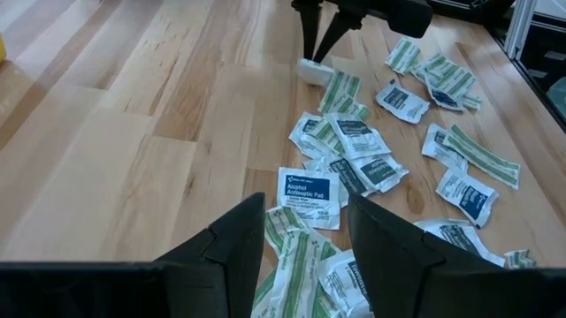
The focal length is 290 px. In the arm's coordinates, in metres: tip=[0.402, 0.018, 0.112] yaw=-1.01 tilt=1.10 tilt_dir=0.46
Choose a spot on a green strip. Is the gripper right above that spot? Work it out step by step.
Green strip: at (294, 294)
Spot straight below the gripper: (272, 293)
Error right in the picture ≈ 0.014 m
Error up in the picture ≈ 0.000 m
Picture right, in the arm's axes = (cos(yaw), sin(yaw)) = (cos(-1.01), sin(-1.01)) = (0.532, -0.847)
Picture up, in the arm's axes = (-sin(yaw), cos(yaw)) = (0.847, 0.532)
Move = error right × picture right + error up × picture up = 0.014 × (0.532, -0.847) + 0.000 × (0.847, 0.532) = (0.007, -0.012) m
Goal = tip + move = (0.402, 0.018) + (0.007, -0.012) = (0.409, 0.006) m
Distance to move = √(0.007² + (-0.012)²) = 0.014 m
Lined up (within 0.02 m)? 0.014 < 0.02, so yes
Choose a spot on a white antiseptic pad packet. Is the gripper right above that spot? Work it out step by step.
White antiseptic pad packet: at (307, 188)
Spot straight below the gripper: (272, 293)
Error right in the picture ≈ 0.027 m
Error up in the picture ≈ 0.084 m
Picture right, in the arm's axes = (cos(yaw), sin(yaw)) = (cos(-1.01), sin(-1.01)) = (0.532, -0.847)
Picture up, in the arm's axes = (-sin(yaw), cos(yaw)) = (0.847, 0.532)
Move = error right × picture right + error up × picture up = 0.027 × (0.532, -0.847) + 0.084 × (0.847, 0.532) = (0.086, 0.022) m
Goal = tip + move = (0.402, 0.018) + (0.086, 0.022) = (0.488, 0.040) m
Distance to move = √(0.086² + 0.022²) = 0.089 m
Lined up (within 0.02 m)? 0.089 ≥ 0.02, so no
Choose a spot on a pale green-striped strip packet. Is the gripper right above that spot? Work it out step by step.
Pale green-striped strip packet: at (500, 168)
Spot straight below the gripper: (272, 293)
Error right in the picture ≈ 0.242 m
Error up in the picture ≈ 0.139 m
Picture right, in the arm's axes = (cos(yaw), sin(yaw)) = (cos(-1.01), sin(-1.01)) = (0.532, -0.847)
Picture up, in the arm's axes = (-sin(yaw), cos(yaw)) = (0.847, 0.532)
Move = error right × picture right + error up × picture up = 0.242 × (0.532, -0.847) + 0.139 × (0.847, 0.532) = (0.246, -0.131) m
Goal = tip + move = (0.402, 0.018) + (0.246, -0.131) = (0.648, -0.113) m
Distance to move = √(0.246² + (-0.131)²) = 0.279 m
Lined up (within 0.02 m)? 0.279 ≥ 0.02, so no
